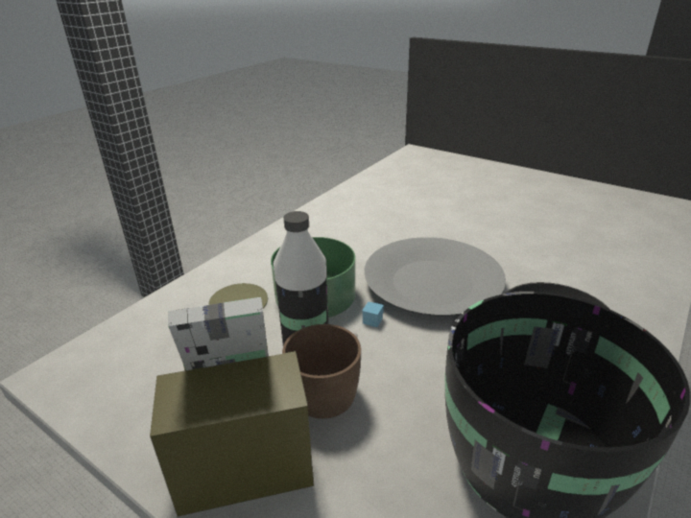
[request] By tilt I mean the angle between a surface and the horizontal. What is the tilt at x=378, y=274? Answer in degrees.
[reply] 26 degrees.
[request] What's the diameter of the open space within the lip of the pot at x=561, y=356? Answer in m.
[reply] 0.20 m.
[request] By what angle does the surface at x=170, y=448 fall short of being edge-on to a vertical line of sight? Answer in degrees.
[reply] 0 degrees.
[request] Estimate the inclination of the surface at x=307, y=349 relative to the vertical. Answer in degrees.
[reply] 5 degrees.
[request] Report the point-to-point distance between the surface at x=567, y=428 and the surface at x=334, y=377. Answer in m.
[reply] 0.27 m.
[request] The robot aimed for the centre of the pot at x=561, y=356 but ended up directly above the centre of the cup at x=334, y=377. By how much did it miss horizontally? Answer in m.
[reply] 0.25 m.
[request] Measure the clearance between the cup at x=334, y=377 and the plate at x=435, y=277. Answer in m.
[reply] 0.14 m.
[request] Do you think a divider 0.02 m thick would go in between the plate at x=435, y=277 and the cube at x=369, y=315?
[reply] No.
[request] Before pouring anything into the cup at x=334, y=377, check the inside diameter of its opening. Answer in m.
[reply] 0.09 m.
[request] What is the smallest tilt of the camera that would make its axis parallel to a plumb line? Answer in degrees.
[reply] 58 degrees.
